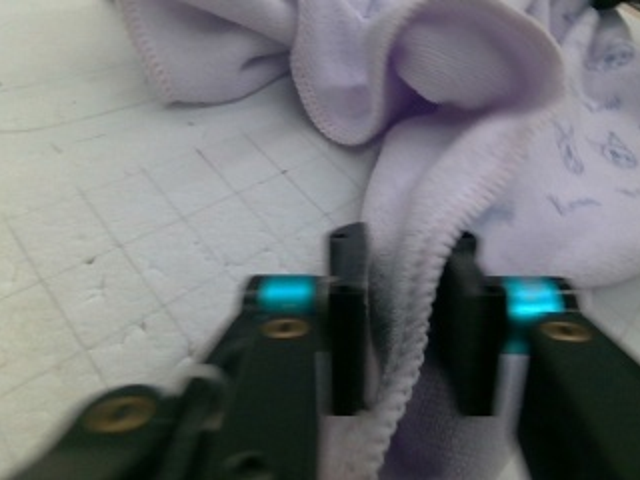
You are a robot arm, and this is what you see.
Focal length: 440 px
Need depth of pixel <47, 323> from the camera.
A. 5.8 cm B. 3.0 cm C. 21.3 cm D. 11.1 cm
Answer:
D
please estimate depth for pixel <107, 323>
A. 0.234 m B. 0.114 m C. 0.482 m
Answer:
B
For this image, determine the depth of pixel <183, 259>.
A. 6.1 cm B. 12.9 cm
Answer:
B
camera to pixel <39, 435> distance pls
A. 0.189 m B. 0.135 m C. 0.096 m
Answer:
C
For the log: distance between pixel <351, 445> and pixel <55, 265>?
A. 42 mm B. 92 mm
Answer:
B
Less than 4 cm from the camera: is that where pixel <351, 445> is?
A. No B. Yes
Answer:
A
